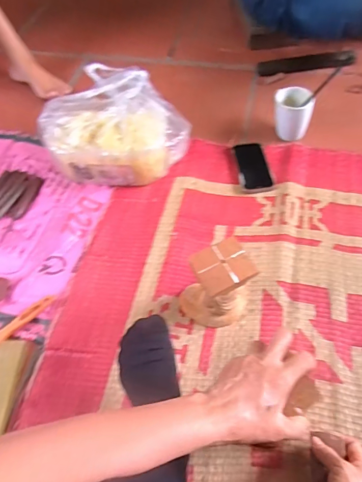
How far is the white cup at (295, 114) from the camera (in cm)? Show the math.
Opposite edges: (294, 86), (294, 141)
Real size parallel to the image plane ~ 12.8 cm
Apparent size = 141 - 86 = 55 px
Focal length ~ 380 px
Depth = focal length * real size / apparent size = 380 * 12.8 / 55 = 88.4 cm
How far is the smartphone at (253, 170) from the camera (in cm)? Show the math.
Opposite edges: (248, 143), (258, 191)
Real size parallel to the image plane ~ 11.3 cm
Apparent size = sqrt((258 - 248)**2 + (191 - 143)**2) = 49 px
Depth = focal length * real size / apparent size = 380 * 11.3 / 49 = 87.6 cm
